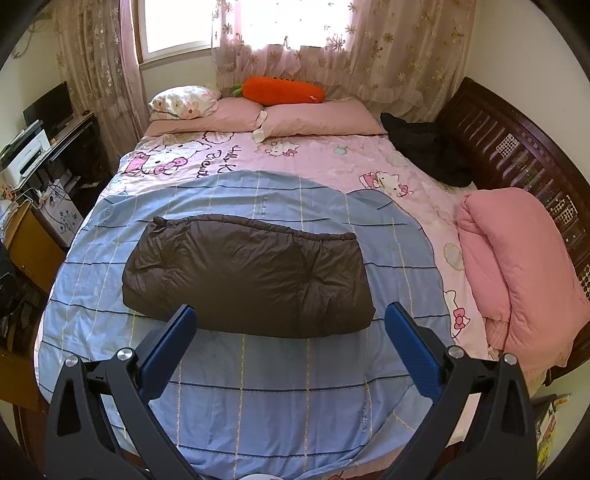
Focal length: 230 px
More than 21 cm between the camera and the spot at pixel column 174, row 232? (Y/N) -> Y
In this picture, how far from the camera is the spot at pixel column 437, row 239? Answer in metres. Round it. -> Approximately 0.67 m.
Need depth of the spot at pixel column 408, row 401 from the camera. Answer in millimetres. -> Approximately 376 mm.
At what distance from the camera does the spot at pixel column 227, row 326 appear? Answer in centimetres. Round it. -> The camera is 44 cm from the spot at pixel column 227, row 326.
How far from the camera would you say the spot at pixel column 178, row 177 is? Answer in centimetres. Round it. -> Depth: 78 cm.
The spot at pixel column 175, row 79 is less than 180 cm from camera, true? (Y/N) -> Y
